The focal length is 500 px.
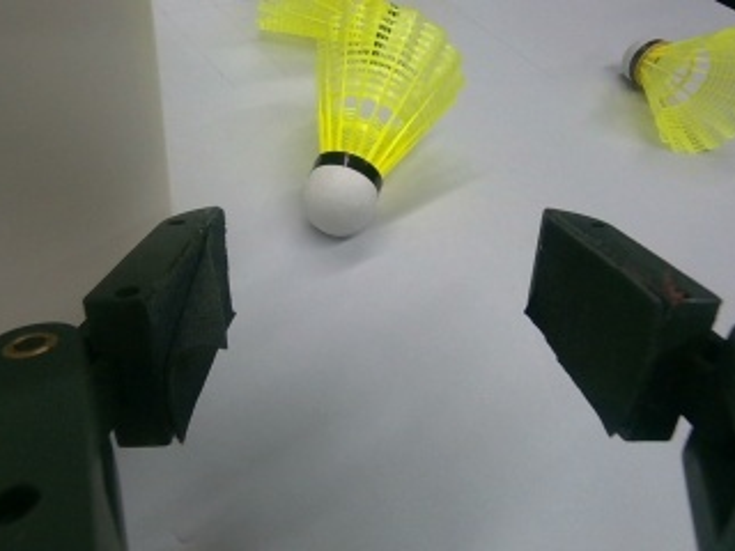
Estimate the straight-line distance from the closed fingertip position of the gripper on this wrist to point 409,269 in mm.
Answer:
81

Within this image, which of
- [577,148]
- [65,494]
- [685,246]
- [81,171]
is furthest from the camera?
[577,148]

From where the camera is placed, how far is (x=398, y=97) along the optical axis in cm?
18.1

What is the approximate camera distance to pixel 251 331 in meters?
0.16

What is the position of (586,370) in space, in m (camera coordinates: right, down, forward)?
(0.040, 0.017, 0.091)

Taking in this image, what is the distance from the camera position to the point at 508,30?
33.3 cm

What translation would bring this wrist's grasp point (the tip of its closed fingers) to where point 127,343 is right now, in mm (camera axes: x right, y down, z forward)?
(-38, 14, -35)

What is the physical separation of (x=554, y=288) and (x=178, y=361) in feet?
0.24

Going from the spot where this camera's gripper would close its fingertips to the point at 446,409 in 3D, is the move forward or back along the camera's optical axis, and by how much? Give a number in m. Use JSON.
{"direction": "forward", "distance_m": 0.048}

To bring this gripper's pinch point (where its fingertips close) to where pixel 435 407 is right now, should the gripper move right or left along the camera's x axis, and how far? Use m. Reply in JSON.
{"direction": "right", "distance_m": 0.019}

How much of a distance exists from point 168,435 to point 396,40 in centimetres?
15.5

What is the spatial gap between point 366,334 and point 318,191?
2.05 inches

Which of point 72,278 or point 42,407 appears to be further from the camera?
point 72,278

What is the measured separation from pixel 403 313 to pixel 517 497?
2.63 inches

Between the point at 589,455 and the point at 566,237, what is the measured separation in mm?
93

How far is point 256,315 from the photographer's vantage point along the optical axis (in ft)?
0.53

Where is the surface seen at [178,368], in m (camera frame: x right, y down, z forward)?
(-0.031, 0.015, 0.081)

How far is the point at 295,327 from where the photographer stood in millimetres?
162

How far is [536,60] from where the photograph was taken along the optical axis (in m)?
0.31

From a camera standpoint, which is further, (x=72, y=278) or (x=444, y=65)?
(x=444, y=65)

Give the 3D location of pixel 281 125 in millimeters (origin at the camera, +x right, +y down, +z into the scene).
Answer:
(-39, -68, 224)

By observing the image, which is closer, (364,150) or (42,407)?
(42,407)

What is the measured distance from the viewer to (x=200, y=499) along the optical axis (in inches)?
4.95

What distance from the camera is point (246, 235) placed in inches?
7.13

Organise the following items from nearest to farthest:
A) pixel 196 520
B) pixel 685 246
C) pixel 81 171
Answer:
1. pixel 196 520
2. pixel 81 171
3. pixel 685 246

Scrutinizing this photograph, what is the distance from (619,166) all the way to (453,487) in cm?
19.7

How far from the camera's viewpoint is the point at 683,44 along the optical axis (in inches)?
10.77
